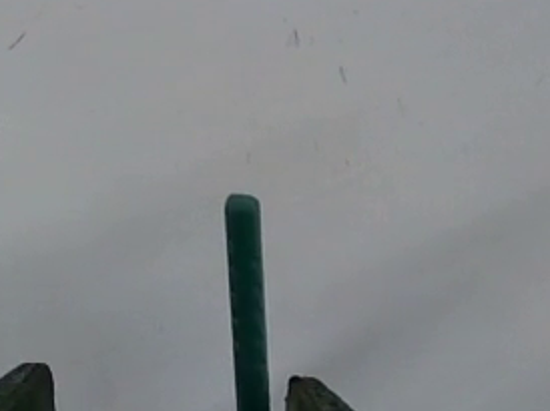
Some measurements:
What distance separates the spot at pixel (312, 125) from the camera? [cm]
49.0 cm
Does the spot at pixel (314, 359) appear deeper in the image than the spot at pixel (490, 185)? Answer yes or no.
No
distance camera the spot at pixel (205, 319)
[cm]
43.7 cm
